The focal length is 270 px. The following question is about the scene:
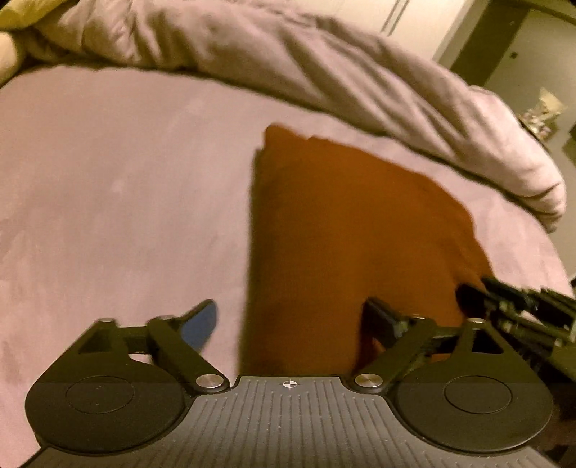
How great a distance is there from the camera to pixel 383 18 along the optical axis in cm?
138.1

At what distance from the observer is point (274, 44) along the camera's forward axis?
0.325m

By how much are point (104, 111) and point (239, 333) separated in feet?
1.013

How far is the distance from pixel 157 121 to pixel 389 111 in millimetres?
335

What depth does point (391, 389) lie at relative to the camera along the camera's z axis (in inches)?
2.31

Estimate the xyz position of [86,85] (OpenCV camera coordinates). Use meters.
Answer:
(-0.311, -0.231, 0.272)

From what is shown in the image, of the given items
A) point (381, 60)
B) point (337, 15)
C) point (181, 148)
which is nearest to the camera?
point (181, 148)

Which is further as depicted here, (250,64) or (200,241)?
(250,64)

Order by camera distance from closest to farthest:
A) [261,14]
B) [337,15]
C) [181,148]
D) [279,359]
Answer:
[279,359]
[181,148]
[261,14]
[337,15]

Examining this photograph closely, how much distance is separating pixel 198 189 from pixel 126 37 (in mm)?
338

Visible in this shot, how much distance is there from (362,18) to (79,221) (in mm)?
2136

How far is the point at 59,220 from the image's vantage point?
0.161 m

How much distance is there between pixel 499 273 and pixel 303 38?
453 mm

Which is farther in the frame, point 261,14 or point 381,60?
point 381,60

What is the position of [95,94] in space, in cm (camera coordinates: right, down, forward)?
(-27.4, -20.0, 26.5)

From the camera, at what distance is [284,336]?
0.429 feet

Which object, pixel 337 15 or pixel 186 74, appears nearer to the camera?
pixel 186 74

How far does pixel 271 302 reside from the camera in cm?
14.8

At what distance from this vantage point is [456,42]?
239.8 centimetres

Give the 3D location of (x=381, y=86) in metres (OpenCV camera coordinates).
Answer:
(0.147, -0.240, 0.363)

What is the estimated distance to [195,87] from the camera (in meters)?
0.331

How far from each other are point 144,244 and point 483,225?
45.4 centimetres

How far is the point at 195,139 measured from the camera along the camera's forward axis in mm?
263
